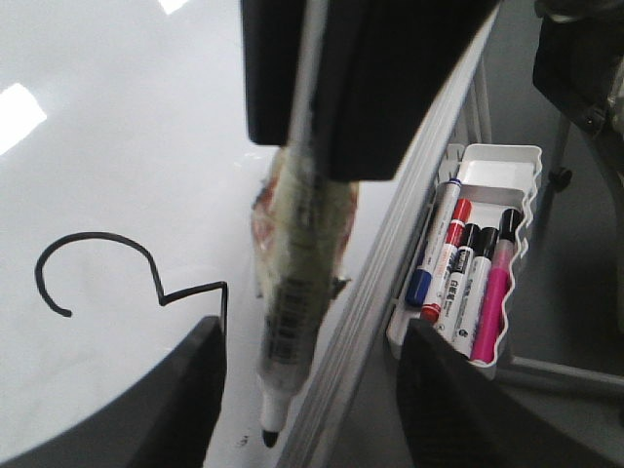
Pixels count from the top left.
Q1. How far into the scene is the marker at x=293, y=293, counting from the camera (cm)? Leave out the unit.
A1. 10.9

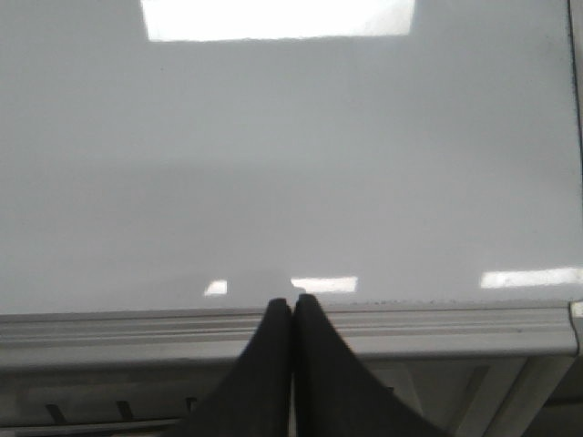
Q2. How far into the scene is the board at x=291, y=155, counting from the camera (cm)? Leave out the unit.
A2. 18.8

